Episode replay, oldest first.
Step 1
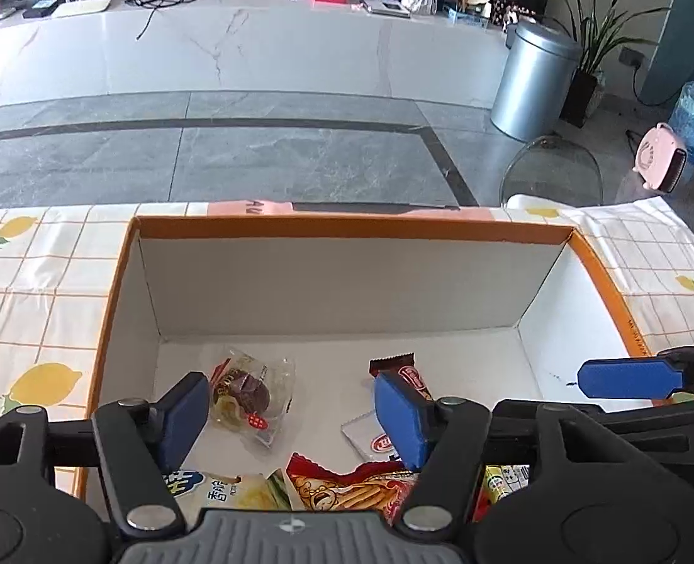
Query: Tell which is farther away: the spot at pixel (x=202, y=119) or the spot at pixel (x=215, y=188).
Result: The spot at pixel (x=202, y=119)
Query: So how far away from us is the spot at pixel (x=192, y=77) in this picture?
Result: 1.35 metres
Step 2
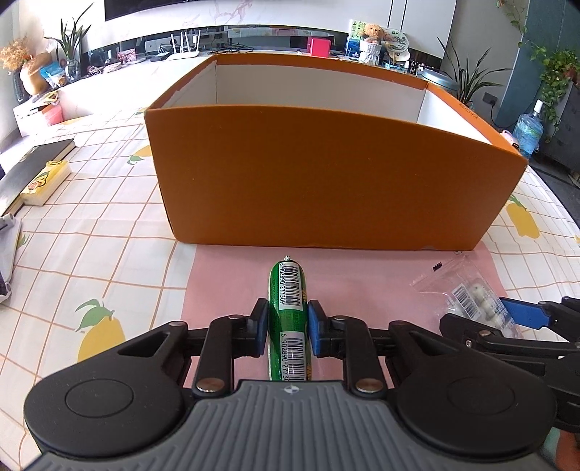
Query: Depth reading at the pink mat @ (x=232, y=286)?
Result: 0.18 metres
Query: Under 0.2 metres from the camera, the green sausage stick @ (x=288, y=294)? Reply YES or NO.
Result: YES
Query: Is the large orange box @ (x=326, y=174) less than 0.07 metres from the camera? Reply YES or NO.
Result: NO
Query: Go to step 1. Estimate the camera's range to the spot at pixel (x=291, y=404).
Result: 0.29 metres
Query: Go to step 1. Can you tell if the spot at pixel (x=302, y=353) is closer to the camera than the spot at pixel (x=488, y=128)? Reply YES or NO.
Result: YES
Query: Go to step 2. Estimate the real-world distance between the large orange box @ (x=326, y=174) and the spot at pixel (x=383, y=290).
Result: 0.10 metres
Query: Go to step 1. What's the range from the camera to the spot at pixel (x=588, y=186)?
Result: 1.34 metres
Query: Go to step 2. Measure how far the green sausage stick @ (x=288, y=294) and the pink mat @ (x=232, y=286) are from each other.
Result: 0.06 metres
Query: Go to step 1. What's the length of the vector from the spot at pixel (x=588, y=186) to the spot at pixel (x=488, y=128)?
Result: 0.40 metres
